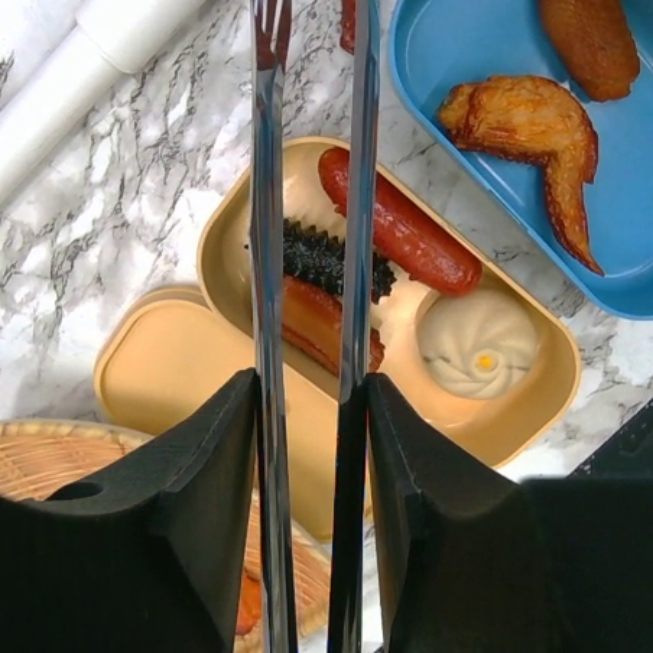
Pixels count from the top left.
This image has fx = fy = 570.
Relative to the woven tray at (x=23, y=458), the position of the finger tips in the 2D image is higher.
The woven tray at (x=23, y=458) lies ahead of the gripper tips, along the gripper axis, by 6 cm.
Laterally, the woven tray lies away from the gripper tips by 17 cm to the left.
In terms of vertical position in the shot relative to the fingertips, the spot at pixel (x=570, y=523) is further down.
